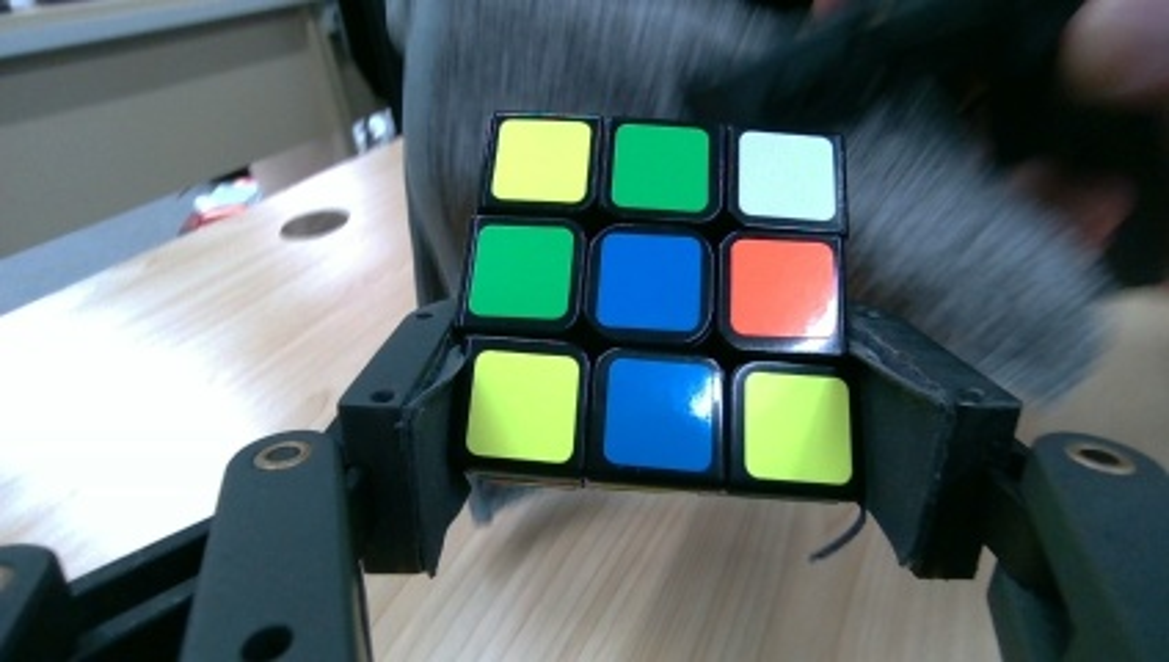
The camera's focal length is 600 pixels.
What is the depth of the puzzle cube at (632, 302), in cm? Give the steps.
Actual size ~ 5.7 cm
Edges: (461, 292), (846, 315)
Size in pixels = sqrt((846 - 461)**2 + (315 - 292)**2) = 386 px
Distance from the camera = focal length * actual size / size in pixels = 600 * 5.7 / 386 = 8.9 cm
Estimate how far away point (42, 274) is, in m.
1.563
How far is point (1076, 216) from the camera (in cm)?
13.2
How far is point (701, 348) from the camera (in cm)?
8.8
